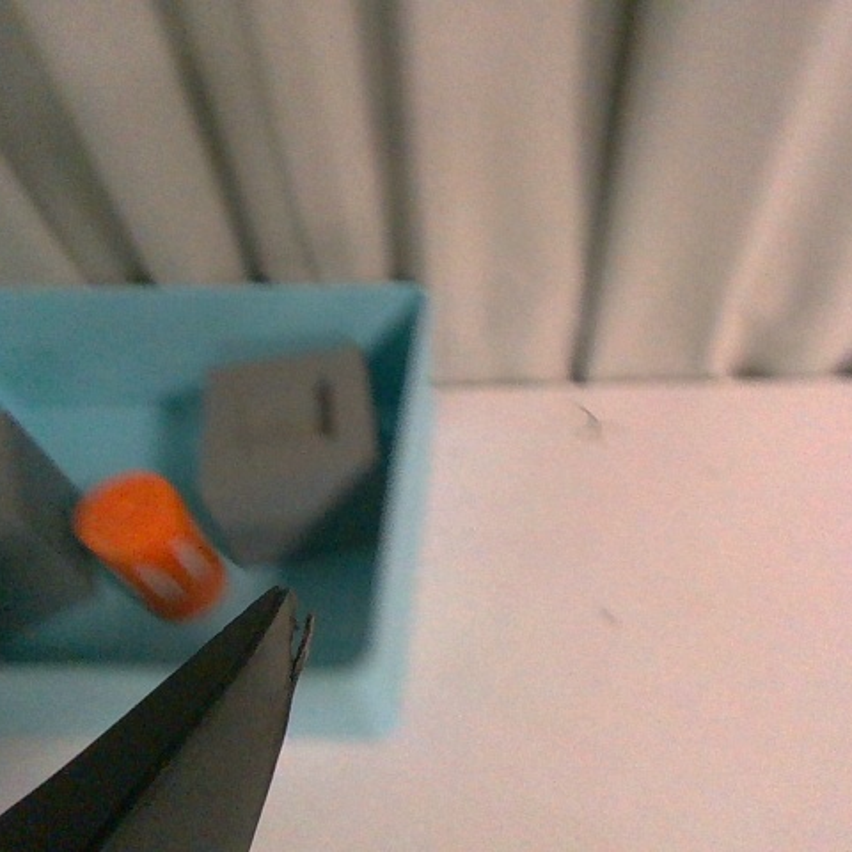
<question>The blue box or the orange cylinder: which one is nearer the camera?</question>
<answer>orange cylinder</answer>
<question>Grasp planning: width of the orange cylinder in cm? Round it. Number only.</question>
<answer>4</answer>
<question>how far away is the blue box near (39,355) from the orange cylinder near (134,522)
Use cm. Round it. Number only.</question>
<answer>19</answer>
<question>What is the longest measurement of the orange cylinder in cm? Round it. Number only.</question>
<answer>9</answer>
